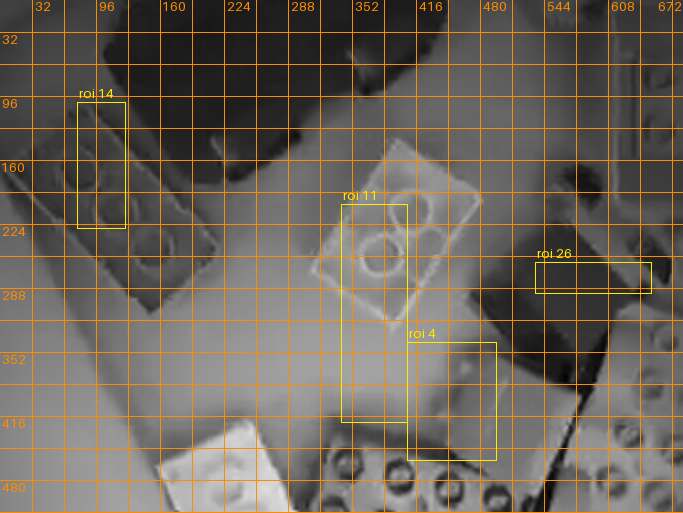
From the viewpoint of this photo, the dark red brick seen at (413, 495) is 32.3 cm away.
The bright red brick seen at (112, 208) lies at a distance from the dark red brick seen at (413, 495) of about 12.6 cm.
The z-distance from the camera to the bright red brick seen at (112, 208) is 32.0 cm.
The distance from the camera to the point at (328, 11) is 30.0 cm.
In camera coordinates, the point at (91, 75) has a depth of 32.7 cm.
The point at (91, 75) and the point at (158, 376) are 9.7 cm apart.
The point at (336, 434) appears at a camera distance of 32.4 cm.
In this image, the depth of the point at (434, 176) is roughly 31.1 cm.
